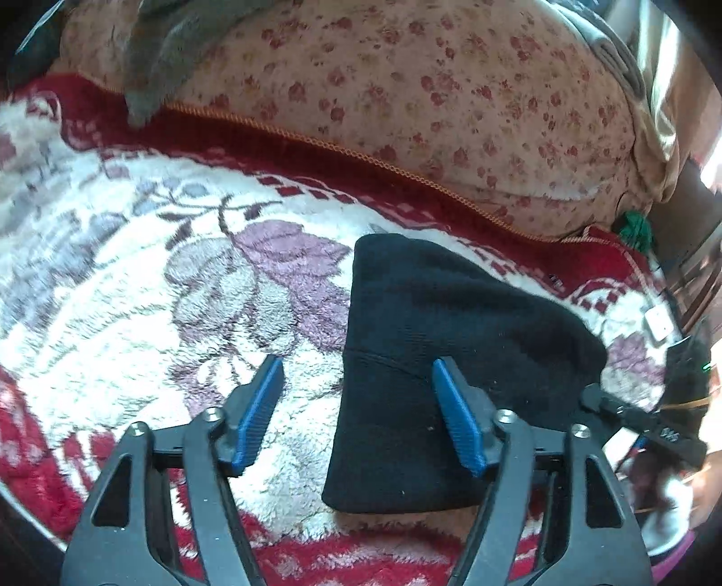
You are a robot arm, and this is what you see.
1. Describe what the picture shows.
A gripper is held over a folded dark garment or cloth lying on a plush floral blanket, with another gripper partly visible at the right.
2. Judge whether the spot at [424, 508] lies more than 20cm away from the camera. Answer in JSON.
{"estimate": false}
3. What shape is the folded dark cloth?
It is roughly a four-sided shape with rounded corners.
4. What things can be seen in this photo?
There is a floral blanket, a folded piece of dark cloth, a flower-patterned fabric surface behind them, a curtain, and gripper fingers with blue pads.
